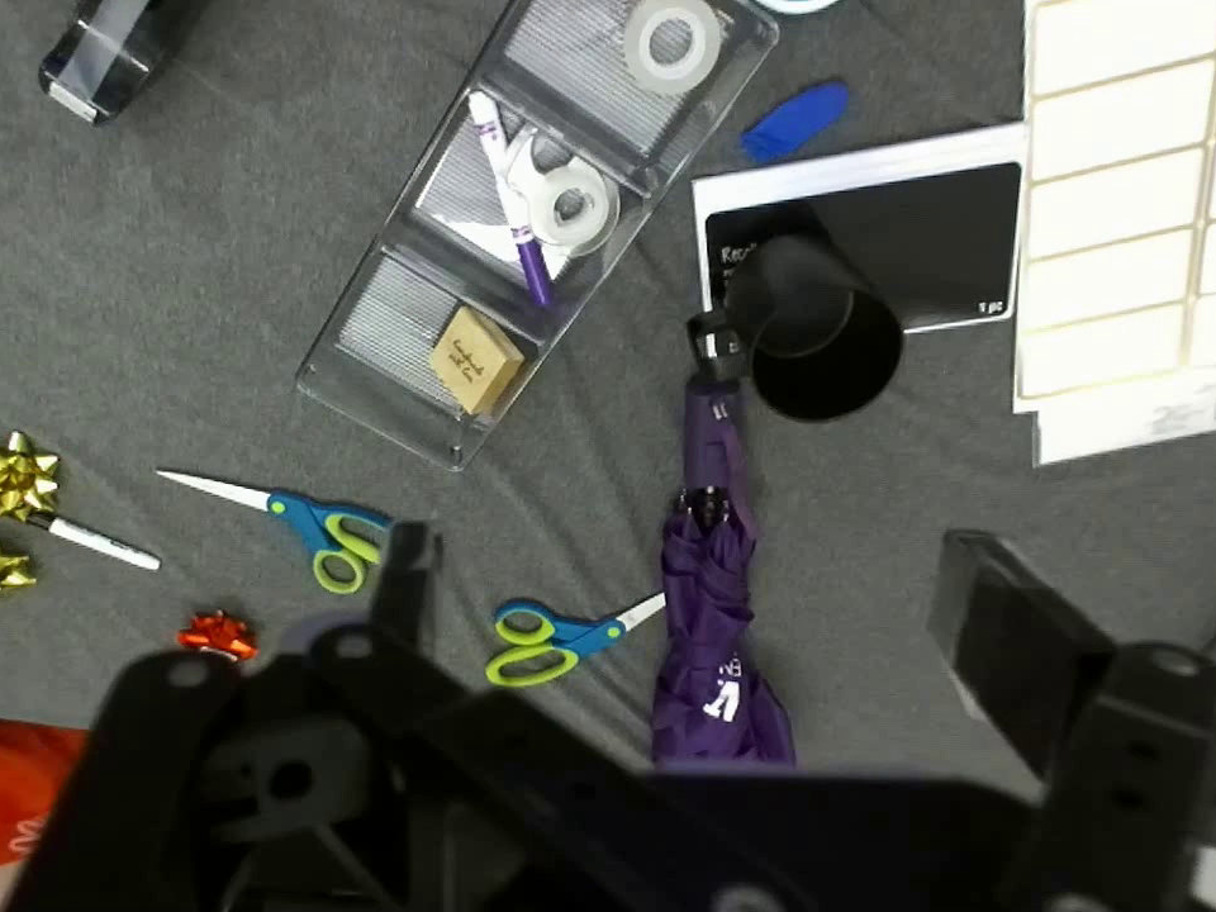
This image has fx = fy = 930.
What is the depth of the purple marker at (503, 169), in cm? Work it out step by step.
True span ≈ 14.0 cm
Edges: (477, 91), (548, 306)
Span in pixels = √((548 − 477)² + (306 − 91)²) = 226 px
Depth = focal length × true span ÷ span in pixels = 930 × 14.0 ÷ 226 = 57.6 cm
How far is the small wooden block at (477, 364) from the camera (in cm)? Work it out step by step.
True span ≈ 5.6 cm
Edges: (439, 337), (507, 386)
Span in pixels = √((507 − 439)² + (386 − 337)²) = 84 px
Depth = focal length × true span ÷ span in pixels = 930 × 5.6 ÷ 84 = 62.0 cm
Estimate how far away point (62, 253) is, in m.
0.621
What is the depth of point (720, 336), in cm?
58.0
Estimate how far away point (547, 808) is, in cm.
8.2
